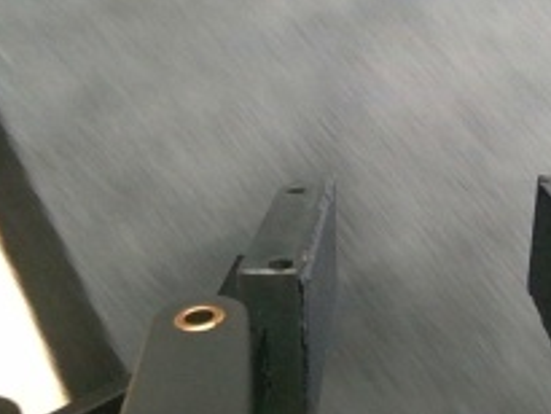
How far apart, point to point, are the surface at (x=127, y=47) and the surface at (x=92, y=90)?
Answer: 1.6 centimeters
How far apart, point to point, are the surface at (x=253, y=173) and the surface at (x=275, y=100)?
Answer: 2.4 centimeters
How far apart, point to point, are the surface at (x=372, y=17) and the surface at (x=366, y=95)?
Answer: 3.1 centimeters
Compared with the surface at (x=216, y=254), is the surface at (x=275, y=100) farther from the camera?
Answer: yes
